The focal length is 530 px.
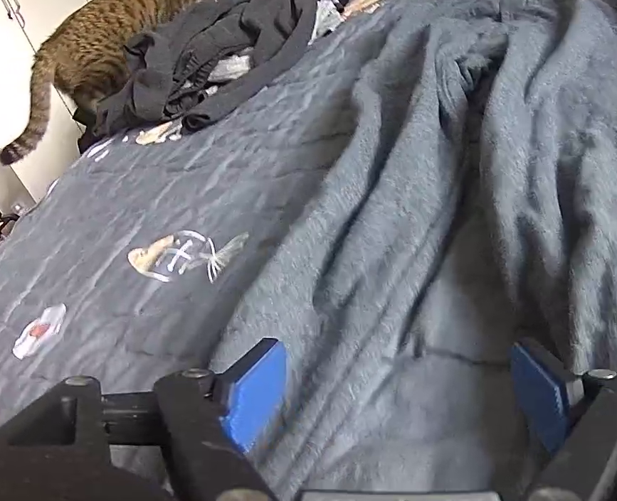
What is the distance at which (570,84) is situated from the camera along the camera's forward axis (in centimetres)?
38.9

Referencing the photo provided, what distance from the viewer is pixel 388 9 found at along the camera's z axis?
30.72 inches

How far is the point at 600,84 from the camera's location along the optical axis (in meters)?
0.37

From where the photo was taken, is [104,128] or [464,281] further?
[104,128]

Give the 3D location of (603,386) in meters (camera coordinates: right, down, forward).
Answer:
(0.052, 0.025, 0.083)

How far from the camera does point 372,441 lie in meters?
0.24

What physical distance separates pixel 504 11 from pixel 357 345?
18.60 inches

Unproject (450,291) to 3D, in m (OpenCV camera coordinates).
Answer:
(0.078, 0.023, 0.287)

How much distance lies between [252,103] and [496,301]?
49.3 cm

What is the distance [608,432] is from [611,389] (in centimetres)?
1.7

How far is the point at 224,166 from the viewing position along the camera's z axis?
1.853ft

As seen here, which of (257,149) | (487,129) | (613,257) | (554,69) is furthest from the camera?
(257,149)

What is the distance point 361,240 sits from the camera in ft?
1.11

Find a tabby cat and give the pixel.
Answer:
[113, 35]

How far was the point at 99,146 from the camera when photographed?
34.94 inches

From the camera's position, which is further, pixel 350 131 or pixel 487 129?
pixel 350 131

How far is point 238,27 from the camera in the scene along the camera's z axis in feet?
2.65

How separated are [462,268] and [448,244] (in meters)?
0.03
